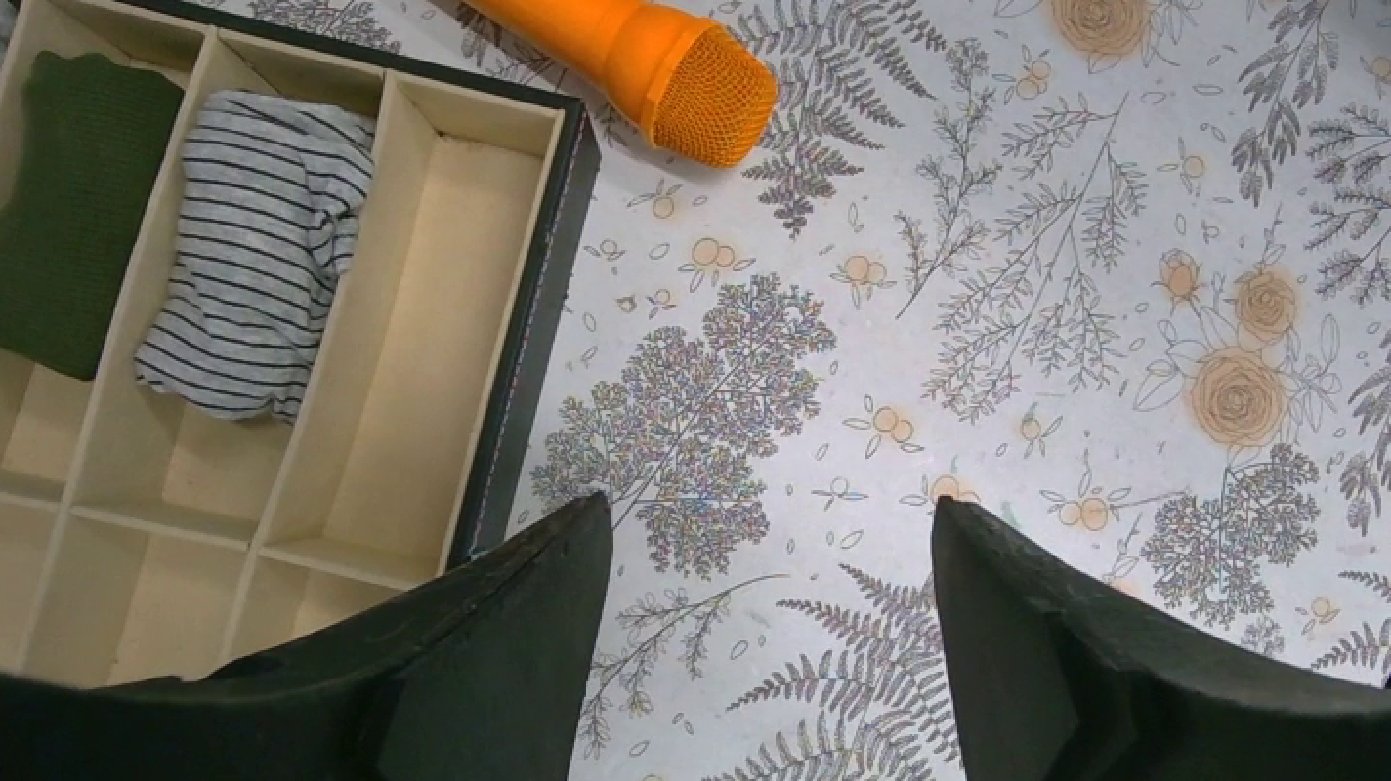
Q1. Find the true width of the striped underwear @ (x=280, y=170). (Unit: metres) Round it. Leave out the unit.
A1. 0.05

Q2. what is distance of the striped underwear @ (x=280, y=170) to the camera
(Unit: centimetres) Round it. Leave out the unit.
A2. 26

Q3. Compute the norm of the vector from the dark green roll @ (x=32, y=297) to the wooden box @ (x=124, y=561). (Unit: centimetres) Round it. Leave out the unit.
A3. 9

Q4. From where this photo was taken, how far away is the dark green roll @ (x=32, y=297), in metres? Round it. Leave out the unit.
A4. 0.26

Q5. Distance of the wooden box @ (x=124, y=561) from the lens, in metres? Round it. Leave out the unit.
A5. 0.29

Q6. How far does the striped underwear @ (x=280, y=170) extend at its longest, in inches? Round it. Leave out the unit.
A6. 4

